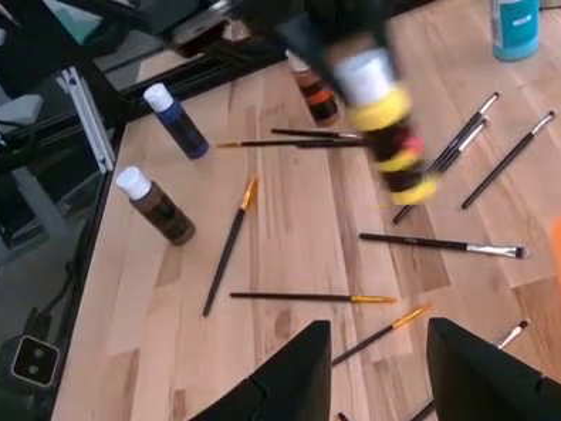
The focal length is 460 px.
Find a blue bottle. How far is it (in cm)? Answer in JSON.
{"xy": [171, 114], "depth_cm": 55.5}
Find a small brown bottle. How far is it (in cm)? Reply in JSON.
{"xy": [149, 198], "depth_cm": 46.5}
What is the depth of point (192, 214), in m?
0.55
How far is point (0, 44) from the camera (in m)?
1.46
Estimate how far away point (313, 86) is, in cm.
51.6
